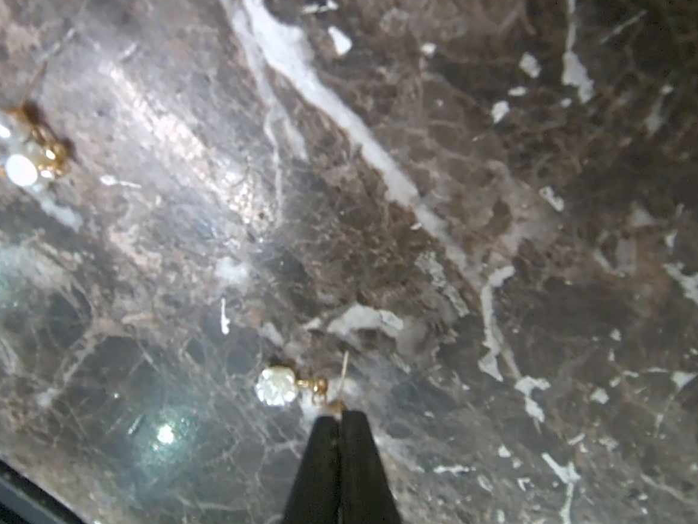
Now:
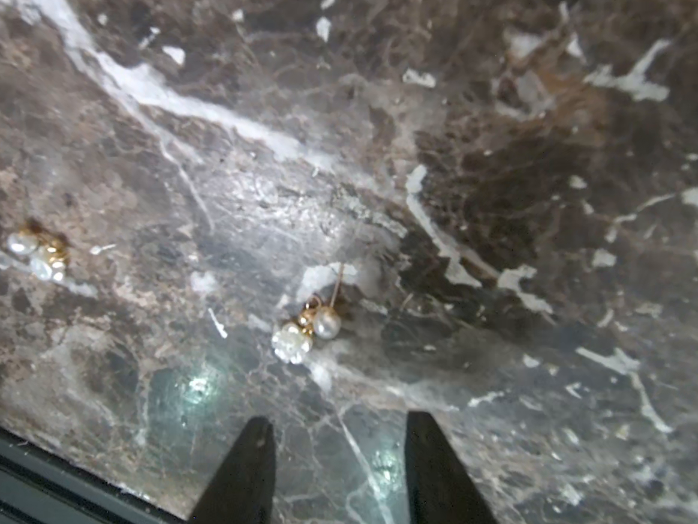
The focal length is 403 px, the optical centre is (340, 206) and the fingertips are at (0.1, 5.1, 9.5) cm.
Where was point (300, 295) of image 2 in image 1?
[334, 325]
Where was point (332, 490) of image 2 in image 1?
[258, 508]
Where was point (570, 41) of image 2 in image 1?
[671, 233]
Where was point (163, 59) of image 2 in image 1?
[323, 37]
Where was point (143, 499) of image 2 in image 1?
[7, 462]
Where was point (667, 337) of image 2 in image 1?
[607, 466]
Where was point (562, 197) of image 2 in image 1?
[599, 340]
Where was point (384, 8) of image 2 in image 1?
[559, 127]
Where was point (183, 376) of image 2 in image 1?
[147, 353]
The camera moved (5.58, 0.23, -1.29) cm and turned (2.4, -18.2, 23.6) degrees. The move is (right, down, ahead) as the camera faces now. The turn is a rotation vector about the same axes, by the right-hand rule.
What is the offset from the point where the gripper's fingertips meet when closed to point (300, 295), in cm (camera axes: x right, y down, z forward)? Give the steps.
Same point in image 1: (334, 325)
Lens distortion: small
With the camera's turn undone = (334, 325) rotated by (-2.4, 18.2, -23.6) degrees = (520, 316)
Shift in x = 520 - 300 = 220 px
Pixels from centre = 520 - 340 = 180 px
Depth = (focal length * move right - pixels from centre * move ahead) / shift = (403 * 5.58 - 180 * (-1.29)) / 220 = (2248.74 - (-232.2)) / 220 = 2480.94 / 220 = 11.3 cm
Right of the camera ~ -1.1 cm
Down from the camera ~ 2.3 cm
From the fingertips = (right, down, depth) - fingertips = (-1.1, 2.3, 11.3) - (0.1, 5.1, 9.5) = (-1.2, -2.8, 1.8) cm
Between the fingers? no
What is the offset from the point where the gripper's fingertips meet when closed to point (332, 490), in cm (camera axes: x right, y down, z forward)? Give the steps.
Same point in image 1: (258, 508)
Lens distortion: small
With the camera's turn undone = (258, 508) rotated by (-2.4, 18.2, -23.6) degrees = (524, 528)
Shift in x = 524 - 332 = 192 px
Pixels from centre = 524 - 340 = 184 px
Depth = (focal length * move right - pixels from centre * move ahead) / shift = (403 * 5.58 - 184 * (-1.29)) / 192 = (2248.74 - (-237.36)) / 192 = 2486.1 / 192 = 12.9 cm
Right of the camera ~ -0.3 cm
Down from the camera ~ 8.4 cm
From the fingertips = (right, down, depth) - fingertips = (-0.3, 8.4, 12.9) - (0.1, 5.1, 9.5) = (-0.4, 3.3, 3.4) cm
Between the fingers? no
